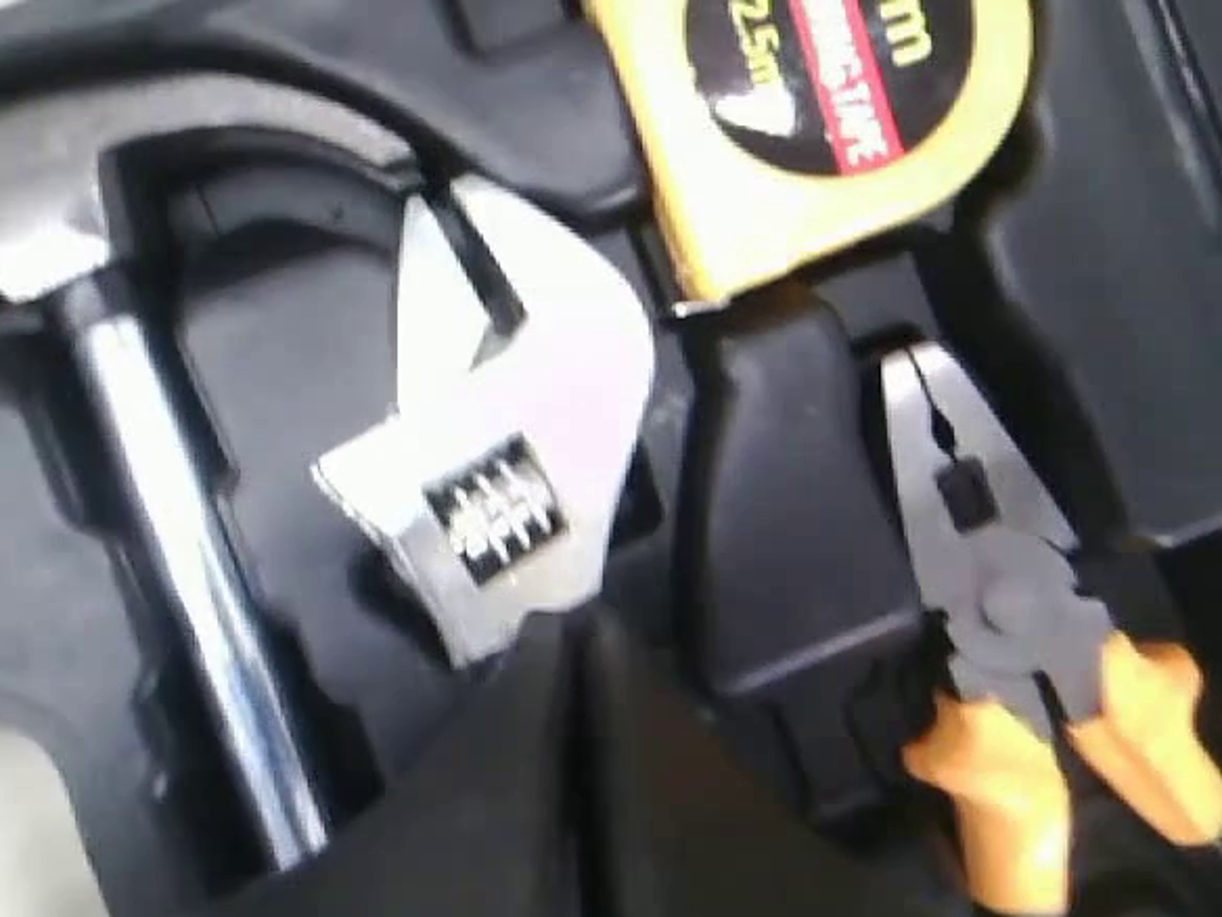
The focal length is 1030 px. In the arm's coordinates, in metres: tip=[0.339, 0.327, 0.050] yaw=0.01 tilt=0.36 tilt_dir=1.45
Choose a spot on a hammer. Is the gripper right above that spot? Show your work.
Hammer: pixel (19, 212)
Where the gripper would land: (548, 664)
Error right in the image ≈ -0.072 m
Error up in the image ≈ 0.061 m
Image right, in the arm's axes = (cos(yaw), sin(yaw)) = (cos(0.01), sin(0.01)) = (1.000, 0.010)
Image up, in the arm's axes = (-sin(yaw), cos(yaw)) = (-0.010, 1.000)
Move = error right · image right + error up · image up = -0.072 · (1.000, 0.010) + 0.061 · (-0.010, 1.000) = (-0.073, 0.060) m
Goal = tip + move = (0.339, 0.327) + (-0.073, 0.060) = (0.266, 0.387) m
Distance to move = √((-0.073)² + 0.060²) = 0.094 m
Lined up (within 0.02 m)? 0.094 ≥ 0.02, so no
